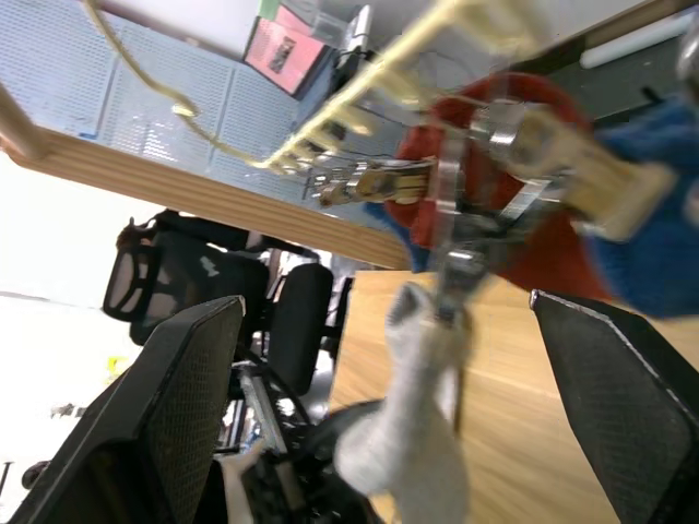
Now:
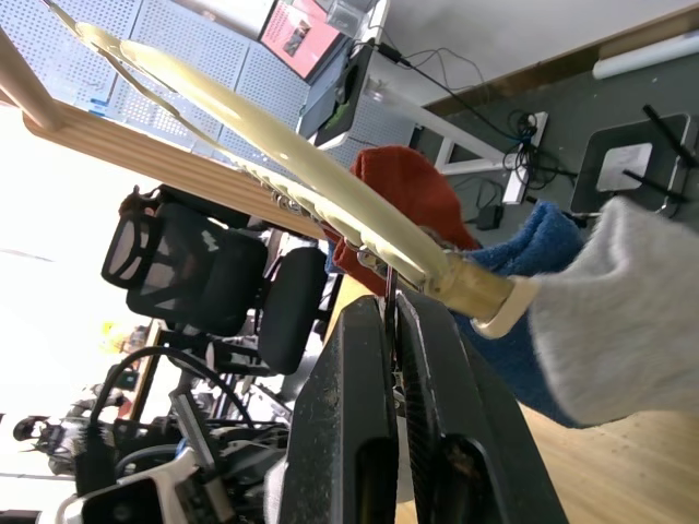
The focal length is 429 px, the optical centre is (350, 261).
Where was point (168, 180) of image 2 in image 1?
[162, 201]
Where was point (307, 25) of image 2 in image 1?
[291, 41]
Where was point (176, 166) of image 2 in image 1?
[169, 186]
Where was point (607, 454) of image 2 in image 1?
hidden
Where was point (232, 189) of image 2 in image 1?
[232, 205]
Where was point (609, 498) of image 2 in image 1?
hidden
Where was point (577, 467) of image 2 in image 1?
hidden
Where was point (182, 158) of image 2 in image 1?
[176, 177]
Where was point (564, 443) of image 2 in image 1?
hidden
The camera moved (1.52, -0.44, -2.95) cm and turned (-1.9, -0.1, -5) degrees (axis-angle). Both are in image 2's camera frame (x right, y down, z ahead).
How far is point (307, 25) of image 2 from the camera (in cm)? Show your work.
Same point in image 1: (291, 41)
Lens distortion: small
Corrected for the turn = (291, 41) rotated by (1.9, 0.1, 5) degrees = (311, 18)
Shift in y = 18 − 25 = -7 px, too small to triangulate
Depth by eye ≈ 143.4 cm
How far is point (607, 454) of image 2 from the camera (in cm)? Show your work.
Same point in image 1: hidden, so can't triangulate
Depth by eye ≈ 35.5 cm
